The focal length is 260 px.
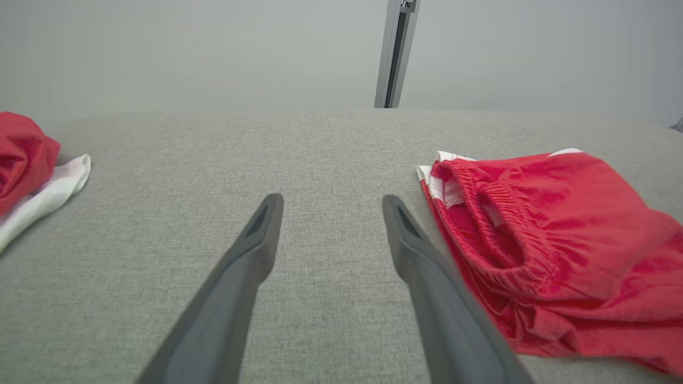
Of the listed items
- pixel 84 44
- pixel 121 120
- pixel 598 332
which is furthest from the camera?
pixel 84 44

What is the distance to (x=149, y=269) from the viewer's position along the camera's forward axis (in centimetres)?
16.2

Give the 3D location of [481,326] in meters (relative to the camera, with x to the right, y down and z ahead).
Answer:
(0.031, 0.031, 0.057)

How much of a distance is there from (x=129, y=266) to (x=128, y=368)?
0.063m

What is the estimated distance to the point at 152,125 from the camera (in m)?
0.325

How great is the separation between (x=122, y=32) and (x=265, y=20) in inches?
12.08

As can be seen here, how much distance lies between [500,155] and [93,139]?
46.1 centimetres

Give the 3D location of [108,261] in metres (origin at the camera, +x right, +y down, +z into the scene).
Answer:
(-0.152, 0.051, 0.165)

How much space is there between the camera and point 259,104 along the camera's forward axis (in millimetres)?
652

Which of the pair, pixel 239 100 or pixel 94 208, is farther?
pixel 239 100

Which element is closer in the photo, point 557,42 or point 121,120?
point 121,120

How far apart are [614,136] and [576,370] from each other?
0.375 meters

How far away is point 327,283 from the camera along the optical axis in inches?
6.30

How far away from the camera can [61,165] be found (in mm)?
246

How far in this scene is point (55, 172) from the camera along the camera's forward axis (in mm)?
229

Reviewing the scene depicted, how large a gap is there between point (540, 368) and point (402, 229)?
12.7cm

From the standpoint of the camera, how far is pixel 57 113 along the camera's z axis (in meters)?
0.621

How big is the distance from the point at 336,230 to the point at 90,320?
153 mm

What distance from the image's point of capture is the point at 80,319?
5.43 inches

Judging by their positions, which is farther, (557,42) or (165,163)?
(557,42)

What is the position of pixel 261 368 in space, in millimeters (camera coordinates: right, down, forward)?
(-39, 91, 127)

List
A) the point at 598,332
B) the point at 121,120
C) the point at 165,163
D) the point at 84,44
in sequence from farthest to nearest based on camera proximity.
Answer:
the point at 84,44 > the point at 121,120 > the point at 165,163 > the point at 598,332

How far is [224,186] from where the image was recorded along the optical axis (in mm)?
224
